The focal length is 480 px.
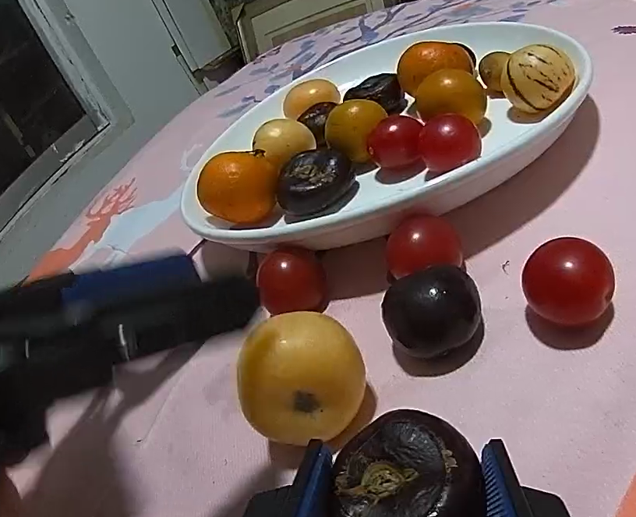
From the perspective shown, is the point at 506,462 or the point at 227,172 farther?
the point at 227,172

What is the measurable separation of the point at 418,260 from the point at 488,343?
0.039 meters

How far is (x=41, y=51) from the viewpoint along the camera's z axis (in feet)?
4.201

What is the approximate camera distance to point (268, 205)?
10.27 inches

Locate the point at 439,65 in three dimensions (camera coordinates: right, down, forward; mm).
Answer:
(66, -116, 263)

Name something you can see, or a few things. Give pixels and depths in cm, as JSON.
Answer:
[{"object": "dark wrinkled fruit", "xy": [405, 503], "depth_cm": 9.5}, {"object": "white plate", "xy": [548, 140], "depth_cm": 18.6}, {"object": "yellow fruit", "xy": [300, 378], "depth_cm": 13.3}, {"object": "dark plum", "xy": [431, 312], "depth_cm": 14.2}]

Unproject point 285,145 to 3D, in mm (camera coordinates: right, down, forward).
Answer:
(-20, -66, 276)

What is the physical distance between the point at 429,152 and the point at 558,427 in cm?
13.8

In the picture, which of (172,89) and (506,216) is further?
(172,89)

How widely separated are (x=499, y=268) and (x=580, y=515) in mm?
100

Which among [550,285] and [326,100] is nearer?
[550,285]

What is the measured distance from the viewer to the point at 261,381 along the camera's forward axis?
13.5 cm

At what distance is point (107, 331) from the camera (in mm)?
103

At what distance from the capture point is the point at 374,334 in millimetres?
179

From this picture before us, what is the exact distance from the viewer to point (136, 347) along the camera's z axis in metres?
0.107

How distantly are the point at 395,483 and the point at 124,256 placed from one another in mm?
323

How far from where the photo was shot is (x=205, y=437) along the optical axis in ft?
0.589

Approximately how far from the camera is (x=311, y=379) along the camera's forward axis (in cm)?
13.4
